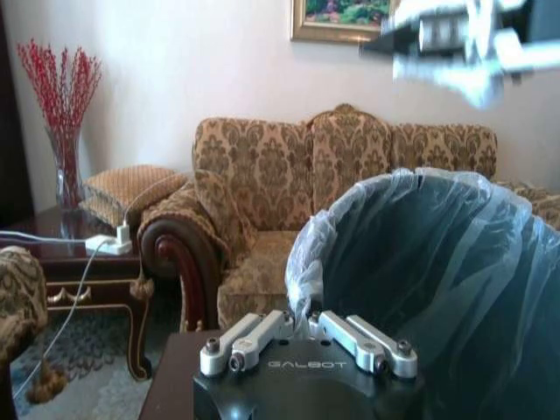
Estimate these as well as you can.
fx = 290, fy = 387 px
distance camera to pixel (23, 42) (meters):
1.82
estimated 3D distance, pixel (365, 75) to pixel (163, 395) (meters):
1.98
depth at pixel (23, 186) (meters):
1.89
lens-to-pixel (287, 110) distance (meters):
2.04
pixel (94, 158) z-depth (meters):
1.97
